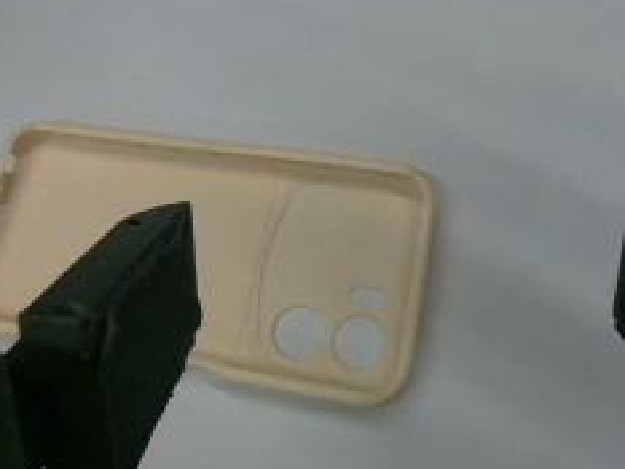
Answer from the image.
Please tell me whether the surface at (65, 108) or the surface at (537, 430) is farther from the camera. Answer: the surface at (65, 108)
Is the surface at (291, 432) less than 100 mm out from the lens? Answer yes or no. Answer: no
How far is the surface at (291, 432) from the beige phone case seen at (232, 255), in mm? Answer: 64 mm
Work out how far the beige phone case seen at (232, 255) is from the camera's viewpoint. Report lengths in mm. Answer: 213 mm
How far from the camera would you say the surface at (390, 148) is, in mm? Answer: 212 mm
